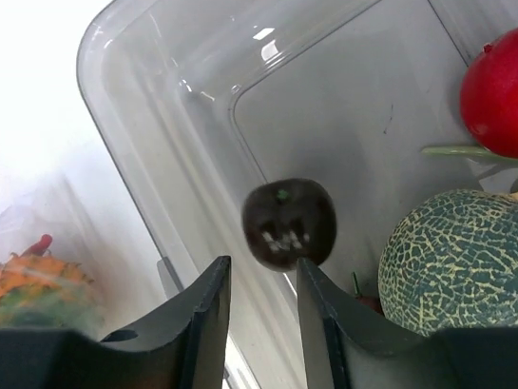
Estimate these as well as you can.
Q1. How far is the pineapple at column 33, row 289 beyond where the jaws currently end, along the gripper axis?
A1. 7.5cm

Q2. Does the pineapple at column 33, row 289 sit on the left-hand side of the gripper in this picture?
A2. yes

